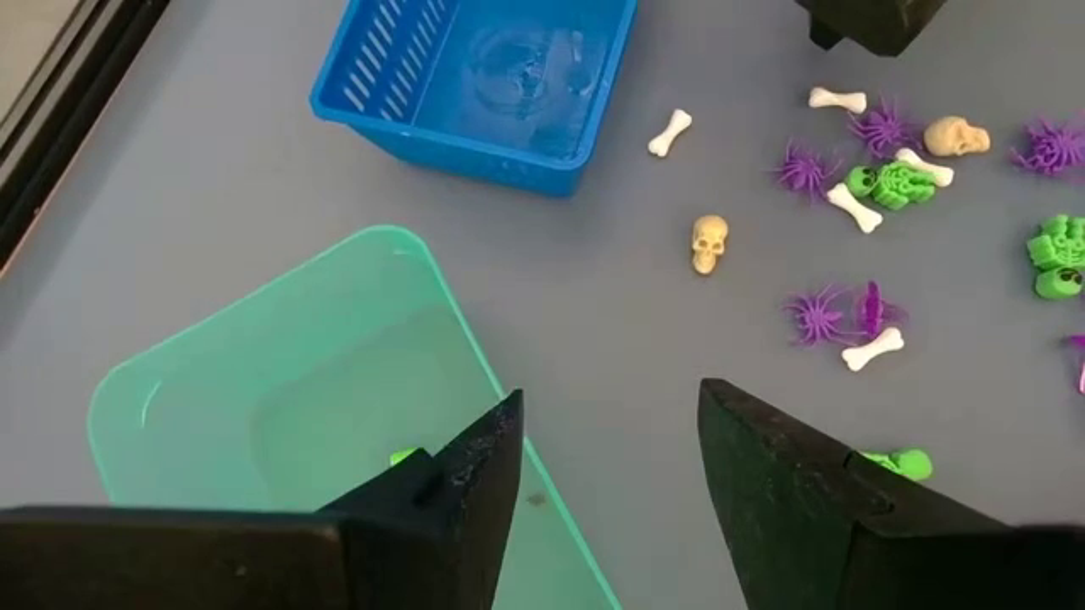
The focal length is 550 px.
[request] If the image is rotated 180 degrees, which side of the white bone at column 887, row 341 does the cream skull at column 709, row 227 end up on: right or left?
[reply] right
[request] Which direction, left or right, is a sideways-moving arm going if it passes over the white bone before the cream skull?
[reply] left
